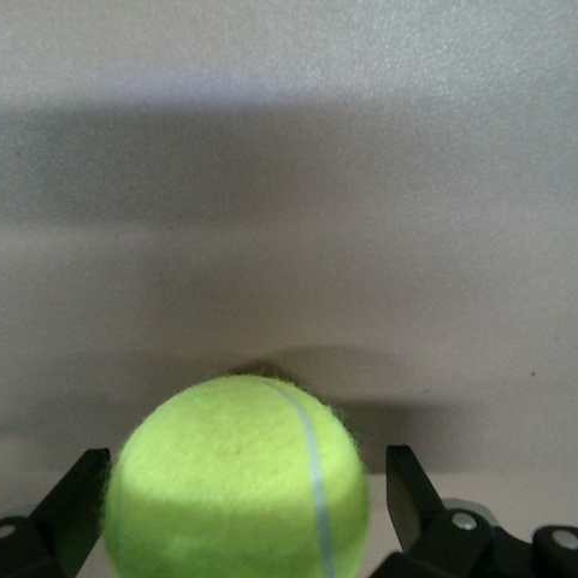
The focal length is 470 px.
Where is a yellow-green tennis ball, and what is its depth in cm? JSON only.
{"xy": [239, 482], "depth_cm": 10.7}
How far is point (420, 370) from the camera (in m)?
0.138
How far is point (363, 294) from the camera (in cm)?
13.0
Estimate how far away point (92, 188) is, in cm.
12.3
